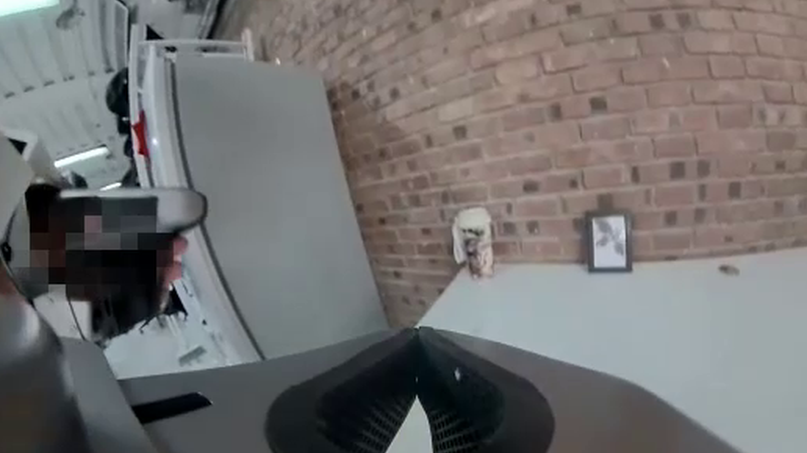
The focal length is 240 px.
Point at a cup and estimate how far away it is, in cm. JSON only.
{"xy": [473, 238], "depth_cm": 57.1}
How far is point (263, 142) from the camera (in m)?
0.559
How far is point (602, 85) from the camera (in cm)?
41.1
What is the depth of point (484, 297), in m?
0.534
